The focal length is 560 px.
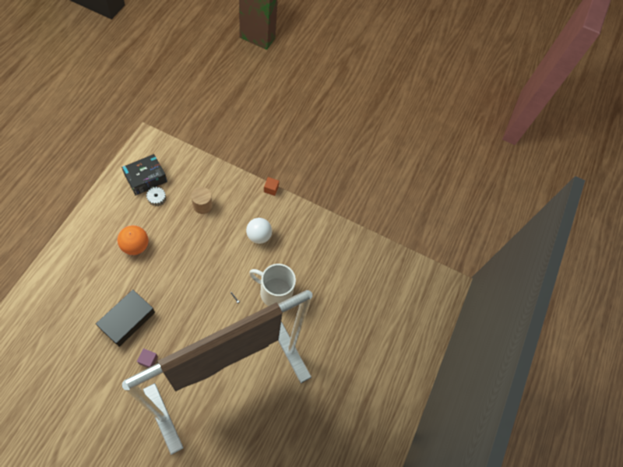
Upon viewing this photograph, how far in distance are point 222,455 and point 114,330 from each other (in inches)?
14.95

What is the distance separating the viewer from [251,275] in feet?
4.548

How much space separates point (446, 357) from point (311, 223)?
1.613ft

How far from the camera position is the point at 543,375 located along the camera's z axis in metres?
2.131

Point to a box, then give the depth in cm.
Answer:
[125, 317], 132.2 cm

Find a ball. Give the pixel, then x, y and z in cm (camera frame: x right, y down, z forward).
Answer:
(258, 230), at (-13.4, -0.7, 142.7)

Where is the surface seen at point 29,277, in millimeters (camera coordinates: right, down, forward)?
(-694, 108, 1378)

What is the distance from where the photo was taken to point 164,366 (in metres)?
0.897

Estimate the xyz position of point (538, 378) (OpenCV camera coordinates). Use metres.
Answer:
(0.860, 0.550, 2.124)

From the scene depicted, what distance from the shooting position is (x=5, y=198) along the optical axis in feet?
7.239

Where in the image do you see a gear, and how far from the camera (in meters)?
(156,197), 1.486 meters

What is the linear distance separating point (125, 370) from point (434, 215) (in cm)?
148.7

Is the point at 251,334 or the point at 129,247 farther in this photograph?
the point at 129,247

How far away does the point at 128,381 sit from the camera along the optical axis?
0.885m

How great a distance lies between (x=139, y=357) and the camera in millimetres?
1292

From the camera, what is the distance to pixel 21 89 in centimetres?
243.2

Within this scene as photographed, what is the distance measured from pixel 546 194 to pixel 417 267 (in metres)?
1.269

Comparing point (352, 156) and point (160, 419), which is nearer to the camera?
point (160, 419)

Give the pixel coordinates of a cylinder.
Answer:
(202, 200)

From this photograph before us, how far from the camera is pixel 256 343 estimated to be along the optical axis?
3.421ft

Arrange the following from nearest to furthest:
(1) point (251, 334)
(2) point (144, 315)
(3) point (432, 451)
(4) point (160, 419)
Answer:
(1) point (251, 334)
(3) point (432, 451)
(4) point (160, 419)
(2) point (144, 315)
